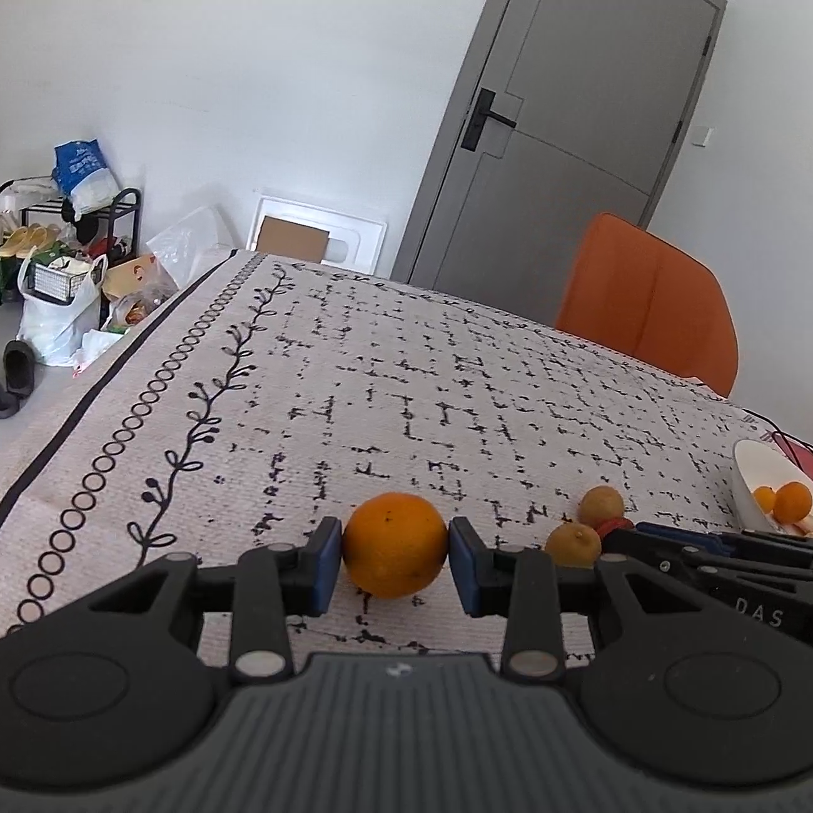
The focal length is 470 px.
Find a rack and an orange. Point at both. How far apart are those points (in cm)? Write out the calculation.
Rack: at (126, 204), depth ≈ 135.3 cm
Orange: at (396, 535), depth ≈ 14.0 cm
Difference in the image plane ≈ 128.0 cm
Depth difference = 135.3 - 14.0 = 121.3 cm
Straight-line distance = √(difference in the image plane² + depth difference²) = √(128.0² + 121.3²) = 176.3 cm
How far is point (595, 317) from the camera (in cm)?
70.6
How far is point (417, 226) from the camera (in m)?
1.560
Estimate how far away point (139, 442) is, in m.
0.192
